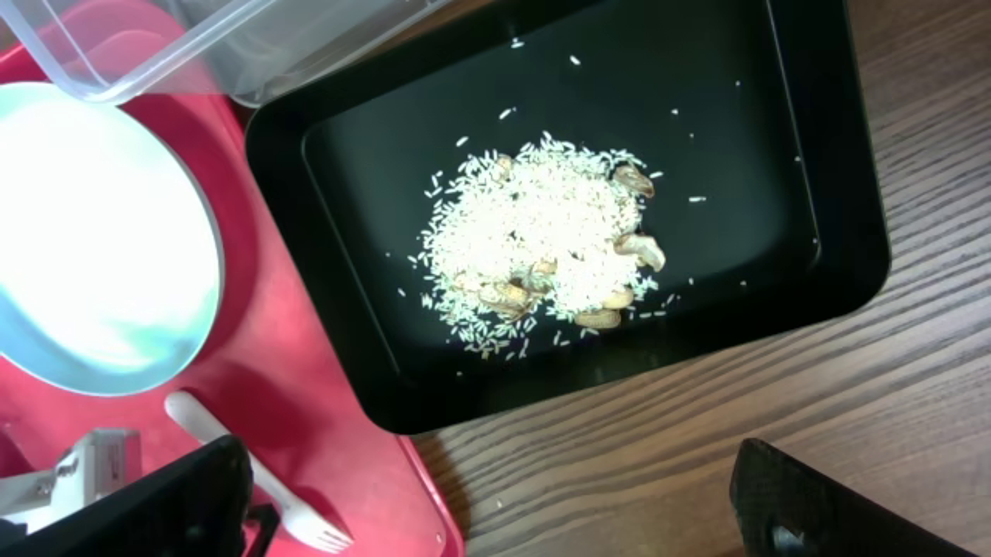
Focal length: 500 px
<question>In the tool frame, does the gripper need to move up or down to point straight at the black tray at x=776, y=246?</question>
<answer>down</answer>
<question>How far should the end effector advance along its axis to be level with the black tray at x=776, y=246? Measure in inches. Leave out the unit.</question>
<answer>7.0</answer>
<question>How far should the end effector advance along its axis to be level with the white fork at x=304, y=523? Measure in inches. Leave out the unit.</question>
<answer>6.6</answer>
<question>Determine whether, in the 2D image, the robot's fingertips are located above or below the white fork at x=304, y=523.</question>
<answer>above</answer>
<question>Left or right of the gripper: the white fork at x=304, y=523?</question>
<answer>left</answer>
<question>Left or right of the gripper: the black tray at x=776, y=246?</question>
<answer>right</answer>
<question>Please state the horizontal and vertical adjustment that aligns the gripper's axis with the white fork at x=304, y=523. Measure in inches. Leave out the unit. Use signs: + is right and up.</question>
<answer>-5.1, -8.8</answer>
